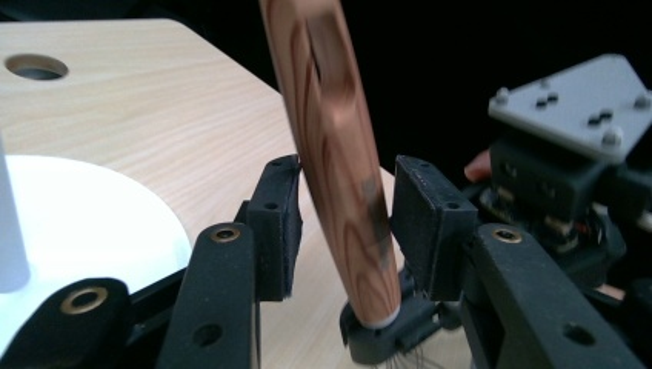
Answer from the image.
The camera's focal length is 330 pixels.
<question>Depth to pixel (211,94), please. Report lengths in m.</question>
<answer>0.439</answer>
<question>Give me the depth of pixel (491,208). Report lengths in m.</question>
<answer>0.173</answer>
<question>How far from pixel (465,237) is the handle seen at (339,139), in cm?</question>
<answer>4.0</answer>
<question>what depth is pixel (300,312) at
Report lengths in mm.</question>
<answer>273</answer>
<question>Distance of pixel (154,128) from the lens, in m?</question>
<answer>0.350</answer>
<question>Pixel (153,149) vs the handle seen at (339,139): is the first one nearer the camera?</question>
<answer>No.</answer>
